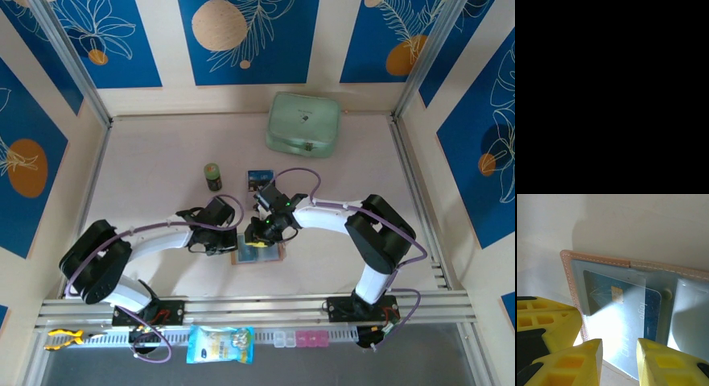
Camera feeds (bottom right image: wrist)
1. In the camera on the hand, the credit card at (650, 308) is how much up or down from the gripper center line, in cm?
2.6 up
2. Left or right: which way must the jaws travel to line up with the credit card at (650, 308)?
right
